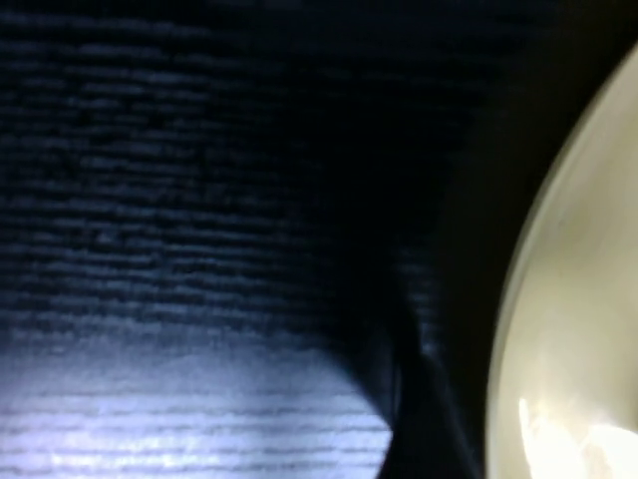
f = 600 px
How far away from the viewer does the spot at pixel <127, 187> sit? Answer in a sentence.
From the look of it, the spot at pixel <127, 187> is 11.5 centimetres from the camera.
I'm checking: the spot at pixel <160, 109> further than 6 centimetres from the camera?
yep
Quick one: depth of the spot at pixel <558, 316>? Answer in a sentence.
In this image, the depth of the spot at pixel <558, 316> is roughly 12.3 centimetres.
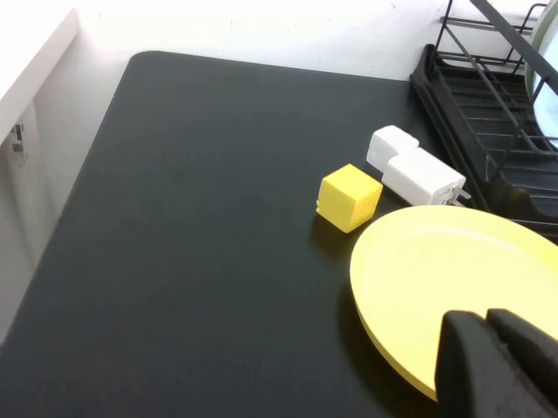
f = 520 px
How far away from the viewer does the spot at pixel <398, 156> sit? Answer in a sentence.
From the look of it, the spot at pixel <398, 156> is 48.5 centimetres from the camera.
I'm checking: the spot at pixel <437, 97> further than 39 centimetres from the camera?
yep
Quick one: depth of the spot at pixel <551, 102>? Answer in a sentence.
In this image, the depth of the spot at pixel <551, 102> is roughly 50.4 centimetres.
